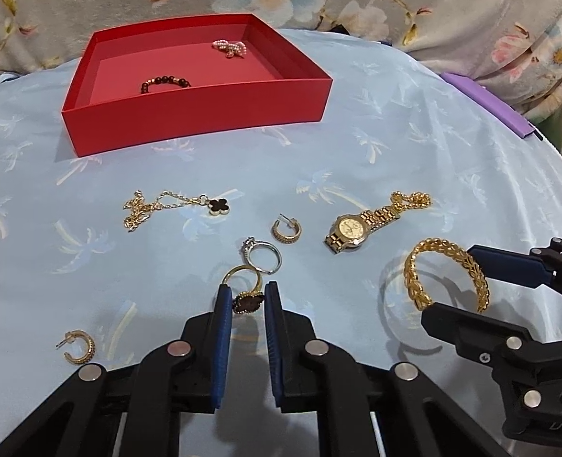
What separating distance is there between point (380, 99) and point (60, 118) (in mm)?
395

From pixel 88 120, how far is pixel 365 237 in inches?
8.75

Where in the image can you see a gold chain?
(414, 199)

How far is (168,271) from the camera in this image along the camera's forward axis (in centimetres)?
15.1

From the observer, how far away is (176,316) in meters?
0.14

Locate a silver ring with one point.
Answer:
[264, 257]

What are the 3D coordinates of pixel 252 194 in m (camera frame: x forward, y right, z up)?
(0.201, -0.020, 0.023)

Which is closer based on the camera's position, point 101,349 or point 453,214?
point 101,349

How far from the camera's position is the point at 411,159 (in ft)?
0.88

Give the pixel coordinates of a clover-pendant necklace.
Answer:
(170, 204)

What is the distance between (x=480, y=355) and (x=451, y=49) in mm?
706

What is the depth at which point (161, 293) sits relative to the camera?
142 mm

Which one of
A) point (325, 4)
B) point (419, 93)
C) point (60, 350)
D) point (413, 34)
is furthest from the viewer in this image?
point (413, 34)

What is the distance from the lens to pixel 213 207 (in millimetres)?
183

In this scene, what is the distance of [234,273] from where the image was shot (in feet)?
0.52

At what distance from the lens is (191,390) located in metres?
0.07

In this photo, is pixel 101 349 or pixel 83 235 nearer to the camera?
pixel 101 349

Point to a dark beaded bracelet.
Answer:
[166, 84]

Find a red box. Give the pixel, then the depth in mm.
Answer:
(194, 130), 238 mm

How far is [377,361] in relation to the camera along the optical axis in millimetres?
133

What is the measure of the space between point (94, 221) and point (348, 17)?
59.6 centimetres

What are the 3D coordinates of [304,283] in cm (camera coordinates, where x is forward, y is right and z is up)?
(16.0, 1.3, -3.0)

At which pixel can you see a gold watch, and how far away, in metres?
(352,230), 0.180 metres
